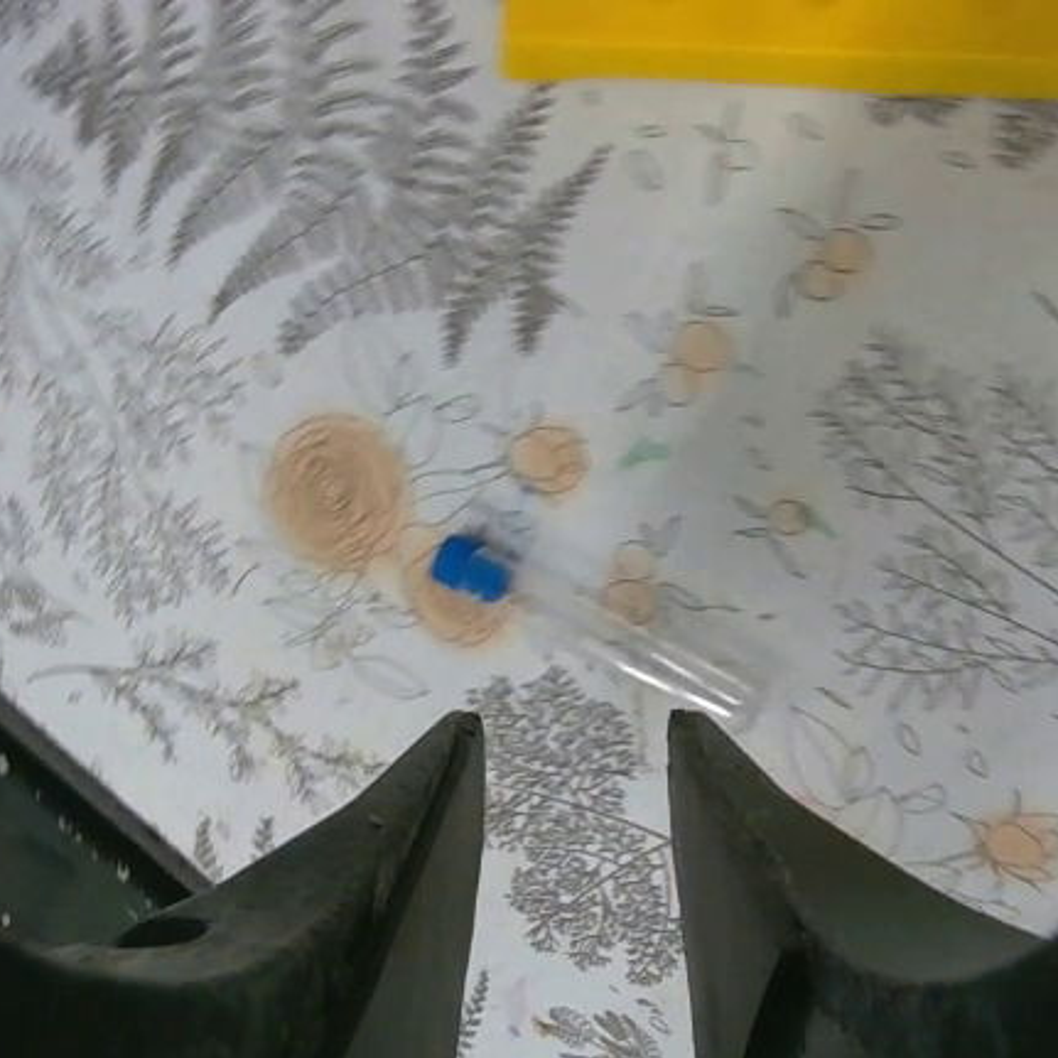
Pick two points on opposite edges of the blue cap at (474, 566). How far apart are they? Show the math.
Real size ≈ 1.9 cm
Edge pixels: (435, 552), (509, 579)
Size in pixels = √((509 - 435)² + (579 - 552)²) = 79 px
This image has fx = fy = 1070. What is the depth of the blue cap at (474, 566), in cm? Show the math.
Distance = focal length · real size / size in pixels = 1070 · 1.9 / 79 = 25.7 cm
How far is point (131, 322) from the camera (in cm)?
27.6
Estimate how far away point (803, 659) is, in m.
0.243
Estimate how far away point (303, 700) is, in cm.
28.0
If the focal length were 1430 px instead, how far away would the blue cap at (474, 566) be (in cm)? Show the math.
Distance = focal length · real size / size in pixels = 1430 · 1.9 / 79 = 34.4 cm
